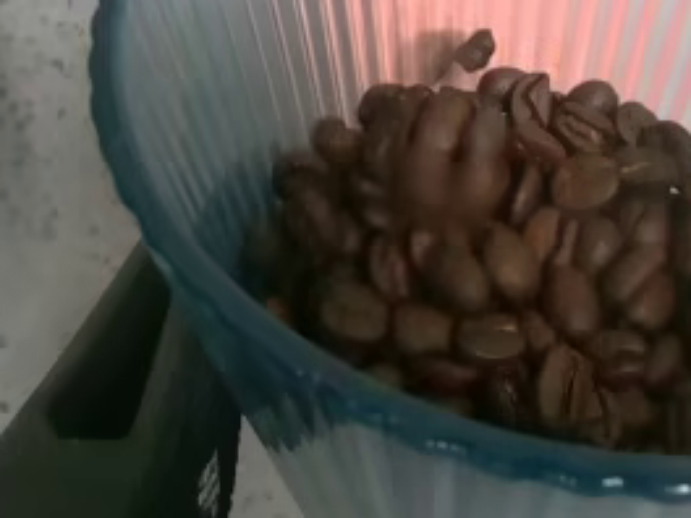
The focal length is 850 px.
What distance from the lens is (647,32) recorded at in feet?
0.432

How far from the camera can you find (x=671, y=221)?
11.4 centimetres

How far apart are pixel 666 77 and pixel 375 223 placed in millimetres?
58

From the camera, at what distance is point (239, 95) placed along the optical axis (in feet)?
0.370

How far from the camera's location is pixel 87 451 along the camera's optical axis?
0.265 ft

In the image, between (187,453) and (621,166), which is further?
(621,166)

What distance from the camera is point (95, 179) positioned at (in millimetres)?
235

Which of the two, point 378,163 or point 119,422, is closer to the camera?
point 119,422

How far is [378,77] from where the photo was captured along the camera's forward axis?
13.5cm

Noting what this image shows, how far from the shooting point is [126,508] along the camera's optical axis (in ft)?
0.247

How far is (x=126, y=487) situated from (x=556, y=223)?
0.064 m

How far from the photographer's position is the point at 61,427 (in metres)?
0.084

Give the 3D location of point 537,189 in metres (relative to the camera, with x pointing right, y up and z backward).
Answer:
(0.027, 0.010, -0.115)

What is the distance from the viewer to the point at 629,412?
0.348ft

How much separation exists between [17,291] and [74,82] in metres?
0.057

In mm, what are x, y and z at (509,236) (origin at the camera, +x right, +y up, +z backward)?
(22, 3, -110)

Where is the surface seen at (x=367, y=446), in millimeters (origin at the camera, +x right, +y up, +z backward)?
(2, -14, -67)

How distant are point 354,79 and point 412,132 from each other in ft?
0.066

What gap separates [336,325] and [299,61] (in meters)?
0.039
